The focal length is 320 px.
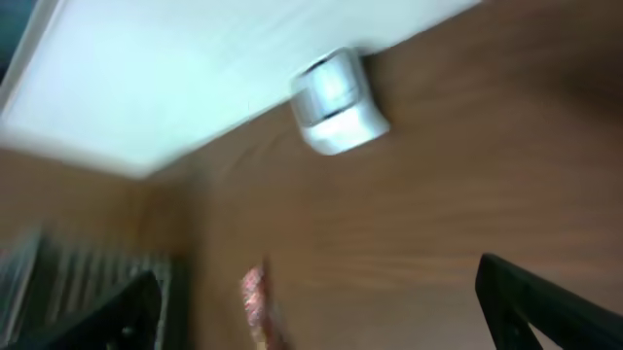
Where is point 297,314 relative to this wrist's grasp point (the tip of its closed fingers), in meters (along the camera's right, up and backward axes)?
(-0.016, -0.173, -0.369)

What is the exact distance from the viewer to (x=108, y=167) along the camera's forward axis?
36.36 inches

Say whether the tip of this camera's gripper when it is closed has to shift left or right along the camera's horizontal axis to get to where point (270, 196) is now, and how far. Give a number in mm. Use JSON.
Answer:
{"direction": "left", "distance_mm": 70}

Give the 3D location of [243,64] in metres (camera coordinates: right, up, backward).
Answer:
(-0.107, 0.179, -0.518)

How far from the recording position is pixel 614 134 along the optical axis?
28.8 cm

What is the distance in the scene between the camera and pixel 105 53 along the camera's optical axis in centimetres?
50.5

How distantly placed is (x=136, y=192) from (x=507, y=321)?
1071 millimetres

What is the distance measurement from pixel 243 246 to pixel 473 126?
42.4 cm

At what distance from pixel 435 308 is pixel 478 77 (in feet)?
0.91

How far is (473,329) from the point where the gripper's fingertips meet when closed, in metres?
0.30

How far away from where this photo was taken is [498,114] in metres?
0.36

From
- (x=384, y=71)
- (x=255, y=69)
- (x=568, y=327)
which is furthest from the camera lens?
(x=255, y=69)

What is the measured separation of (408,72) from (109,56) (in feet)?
1.56

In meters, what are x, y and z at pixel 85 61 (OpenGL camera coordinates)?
(-0.379, 0.190, -0.530)

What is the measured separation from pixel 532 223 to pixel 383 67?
0.971ft

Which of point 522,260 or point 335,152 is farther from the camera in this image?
point 335,152

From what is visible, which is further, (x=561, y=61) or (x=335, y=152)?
(x=335, y=152)

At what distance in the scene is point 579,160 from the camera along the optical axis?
29.9cm

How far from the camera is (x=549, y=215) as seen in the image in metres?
0.30

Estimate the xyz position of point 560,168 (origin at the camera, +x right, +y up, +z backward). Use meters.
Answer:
(0.247, 0.005, -0.307)

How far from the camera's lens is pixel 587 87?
31.1cm

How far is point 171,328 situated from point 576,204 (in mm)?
664

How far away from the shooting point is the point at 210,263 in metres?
0.63

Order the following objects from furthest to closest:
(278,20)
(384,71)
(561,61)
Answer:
(384,71)
(278,20)
(561,61)

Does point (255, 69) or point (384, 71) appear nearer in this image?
point (384, 71)

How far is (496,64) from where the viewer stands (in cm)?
37.4

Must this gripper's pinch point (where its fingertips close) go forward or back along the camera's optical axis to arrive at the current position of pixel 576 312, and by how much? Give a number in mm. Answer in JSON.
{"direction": "back", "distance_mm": 33}
